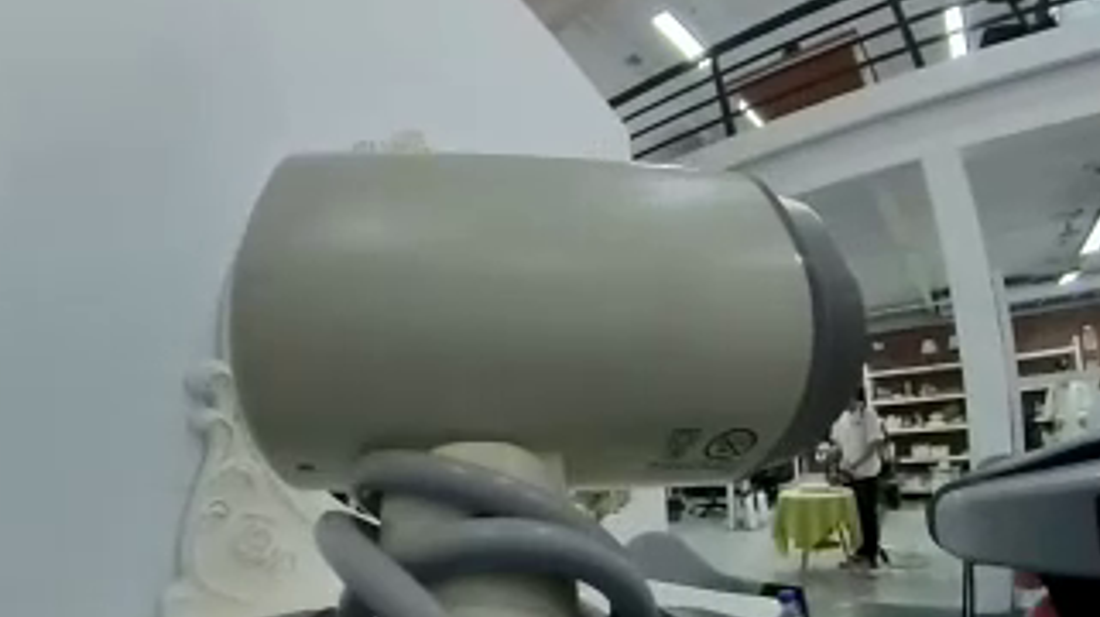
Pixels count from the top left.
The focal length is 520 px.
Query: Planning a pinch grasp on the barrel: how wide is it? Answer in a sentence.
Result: I'd say 62 mm.
